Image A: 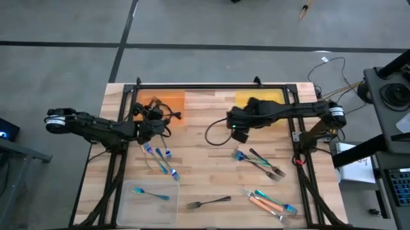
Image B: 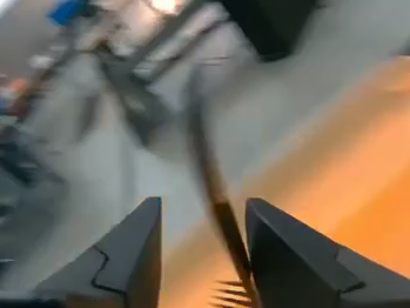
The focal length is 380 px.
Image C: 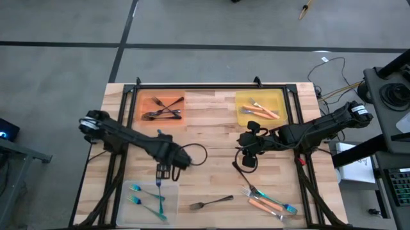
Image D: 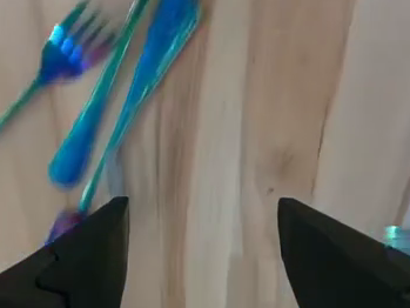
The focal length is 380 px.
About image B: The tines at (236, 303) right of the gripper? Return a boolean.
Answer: true
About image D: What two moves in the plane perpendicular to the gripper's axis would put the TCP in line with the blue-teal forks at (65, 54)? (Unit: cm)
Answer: The sideways and vertical offset from the gripper's axis to the blue-teal forks at (65, 54) is 6.3 cm to the left and 3.4 cm up.
